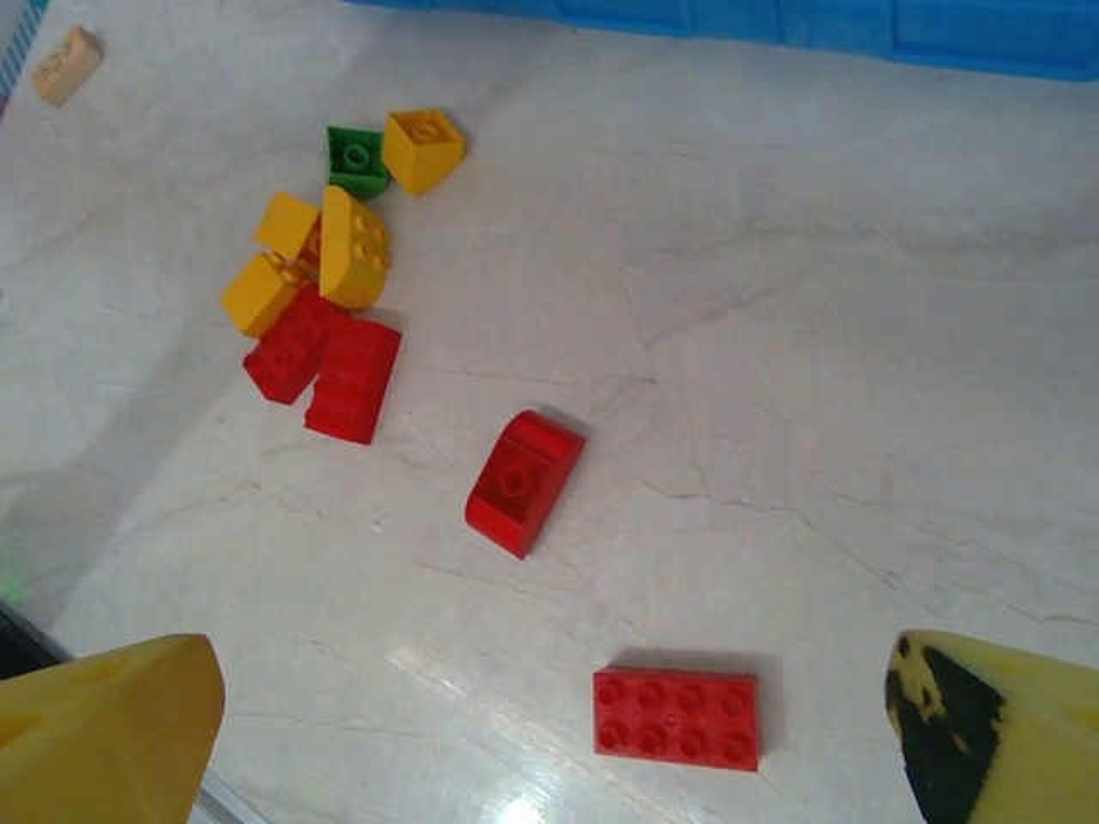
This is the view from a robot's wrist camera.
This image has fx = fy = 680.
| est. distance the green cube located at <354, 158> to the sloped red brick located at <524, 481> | 21.6 cm |
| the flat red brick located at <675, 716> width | 3.4 cm |
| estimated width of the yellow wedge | 4.3 cm |
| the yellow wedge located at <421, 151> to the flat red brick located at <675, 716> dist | 29.3 cm |
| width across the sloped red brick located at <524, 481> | 3.6 cm |
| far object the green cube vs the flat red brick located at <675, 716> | The green cube |
